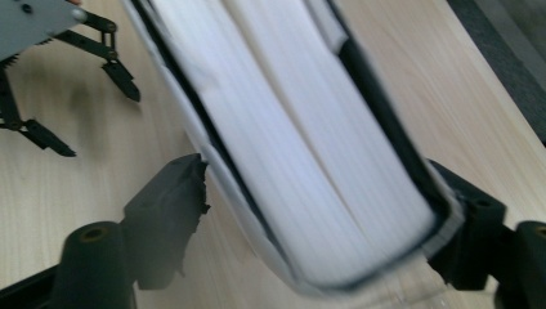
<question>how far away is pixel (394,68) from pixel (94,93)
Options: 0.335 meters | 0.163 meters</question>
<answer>0.335 meters</answer>
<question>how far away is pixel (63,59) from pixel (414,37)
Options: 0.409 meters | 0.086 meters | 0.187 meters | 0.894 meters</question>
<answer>0.409 meters</answer>
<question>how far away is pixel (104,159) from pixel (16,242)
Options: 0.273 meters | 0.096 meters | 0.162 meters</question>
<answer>0.096 meters</answer>
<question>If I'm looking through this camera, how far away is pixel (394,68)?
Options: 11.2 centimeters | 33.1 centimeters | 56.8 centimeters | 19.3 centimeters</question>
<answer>33.1 centimeters</answer>
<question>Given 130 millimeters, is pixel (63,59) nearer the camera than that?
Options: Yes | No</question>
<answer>No</answer>
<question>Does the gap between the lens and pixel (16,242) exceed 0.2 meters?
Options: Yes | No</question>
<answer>Yes</answer>
